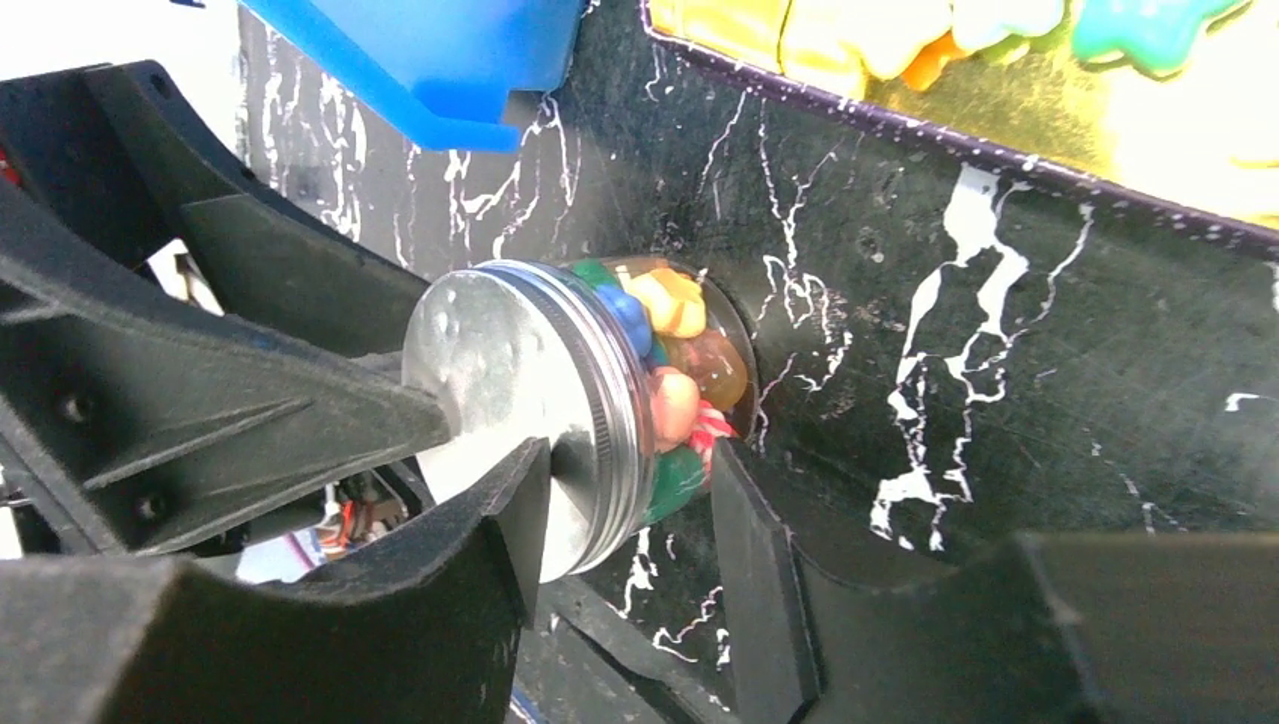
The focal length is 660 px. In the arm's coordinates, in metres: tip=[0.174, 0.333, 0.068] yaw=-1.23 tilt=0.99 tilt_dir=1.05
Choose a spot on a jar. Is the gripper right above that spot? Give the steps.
Jar: pixel (588, 353)
Where the gripper would land: (632, 452)
Gap right in the picture ≈ -0.005 m
Gap up in the picture ≈ 0.024 m
Picture right, in the arm's axes = (cos(yaw), sin(yaw)) = (cos(-1.23), sin(-1.23)) = (0.334, -0.942)
Picture up, in the arm's axes = (-sin(yaw), cos(yaw)) = (0.942, 0.334)
Move = gap right * picture right + gap up * picture up = -0.005 * (0.334, -0.942) + 0.024 * (0.942, 0.334) = (0.021, 0.013) m
Goal = tip + move = (0.174, 0.333) + (0.021, 0.013) = (0.195, 0.346) m
Distance to move = sqrt(0.021^2 + 0.013^2) = 0.025 m
Lined up (within 0.02 m)? 0.025 >= 0.02, so no
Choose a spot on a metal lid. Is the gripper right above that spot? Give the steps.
Metal lid: pixel (518, 353)
Where the gripper would land: (632, 452)
Gap right in the picture ≈ -0.022 m
Gap up in the picture ≈ 0.023 m
Picture right, in the arm's axes = (cos(yaw), sin(yaw)) = (cos(-1.23), sin(-1.23)) = (0.334, -0.942)
Picture up, in the arm's axes = (-sin(yaw), cos(yaw)) = (0.942, 0.334)
Move = gap right * picture right + gap up * picture up = -0.022 * (0.334, -0.942) + 0.023 * (0.942, 0.334) = (0.014, 0.028) m
Goal = tip + move = (0.174, 0.333) + (0.014, 0.028) = (0.188, 0.361) m
Distance to move = sqrt(0.014^2 + 0.028^2) = 0.031 m
Lined up (within 0.02 m)? 0.031 >= 0.02, so no
